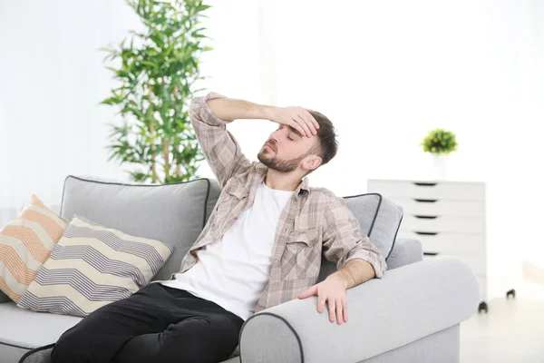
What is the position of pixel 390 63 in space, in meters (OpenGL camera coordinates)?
(0.78, 0.78, -4.98)

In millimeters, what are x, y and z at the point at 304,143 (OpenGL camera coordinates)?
(103, 120, -2406)

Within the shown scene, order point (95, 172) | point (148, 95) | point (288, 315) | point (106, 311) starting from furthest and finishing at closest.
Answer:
point (95, 172)
point (148, 95)
point (106, 311)
point (288, 315)

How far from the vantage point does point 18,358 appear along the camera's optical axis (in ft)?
7.14

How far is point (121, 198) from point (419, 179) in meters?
2.02

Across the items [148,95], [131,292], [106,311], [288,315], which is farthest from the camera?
[148,95]

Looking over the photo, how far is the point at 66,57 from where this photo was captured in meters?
4.76

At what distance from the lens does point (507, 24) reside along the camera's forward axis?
4680 millimetres

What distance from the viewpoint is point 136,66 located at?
13.5 feet

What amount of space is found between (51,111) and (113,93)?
0.47m

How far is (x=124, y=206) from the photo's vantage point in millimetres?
2830

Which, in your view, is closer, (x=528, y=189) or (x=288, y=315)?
(x=288, y=315)

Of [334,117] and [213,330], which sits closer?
[213,330]

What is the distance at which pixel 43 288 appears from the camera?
2588 mm

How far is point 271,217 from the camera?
2.37 m

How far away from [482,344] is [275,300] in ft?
5.57

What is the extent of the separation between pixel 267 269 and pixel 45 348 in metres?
0.68

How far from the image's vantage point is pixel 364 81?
507cm

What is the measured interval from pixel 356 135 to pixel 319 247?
2962 millimetres

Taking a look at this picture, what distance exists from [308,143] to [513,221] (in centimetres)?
278

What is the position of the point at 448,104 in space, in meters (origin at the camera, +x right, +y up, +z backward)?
(1.14, 0.49, -4.85)

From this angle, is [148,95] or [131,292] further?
[148,95]

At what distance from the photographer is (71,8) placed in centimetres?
479
